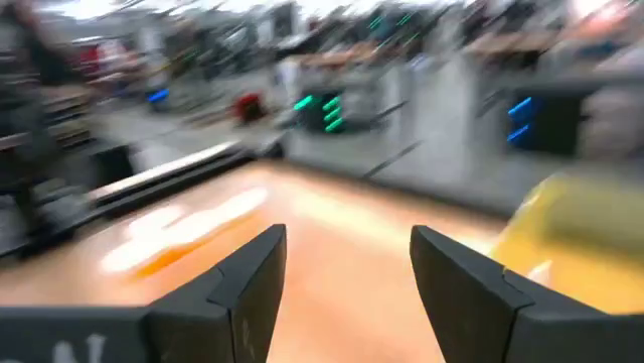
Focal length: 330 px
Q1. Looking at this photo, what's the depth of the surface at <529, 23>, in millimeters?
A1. 2730

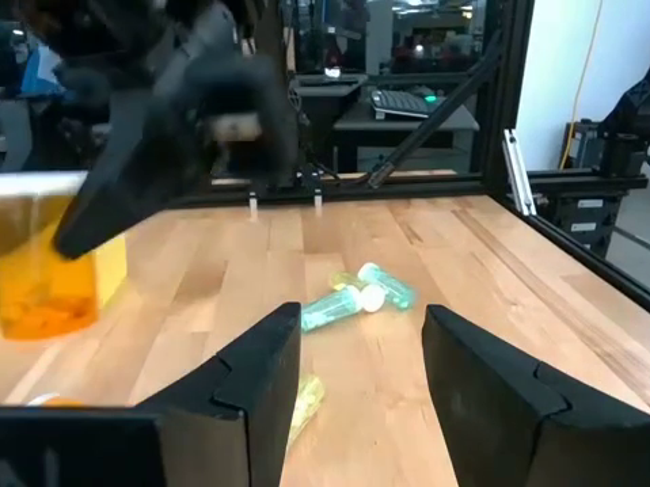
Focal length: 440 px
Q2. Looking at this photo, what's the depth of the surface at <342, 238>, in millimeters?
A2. 658

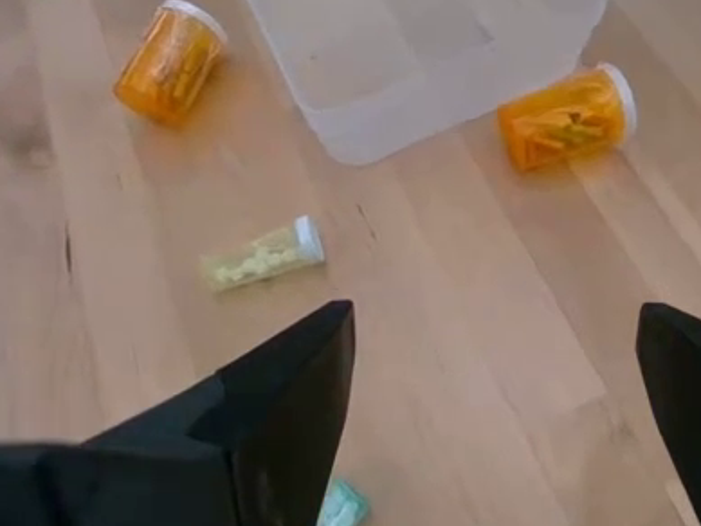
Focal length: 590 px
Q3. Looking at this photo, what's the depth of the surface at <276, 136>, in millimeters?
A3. 370

